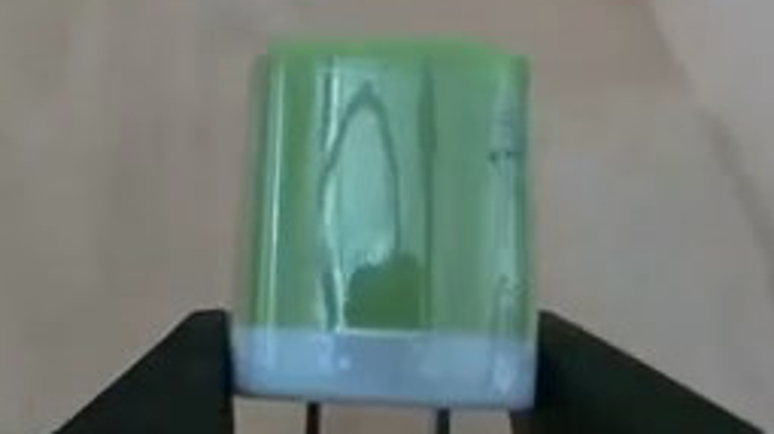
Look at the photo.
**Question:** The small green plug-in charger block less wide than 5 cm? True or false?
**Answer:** true

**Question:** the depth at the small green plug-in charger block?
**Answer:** It's roughly 8.6 cm from the lens.

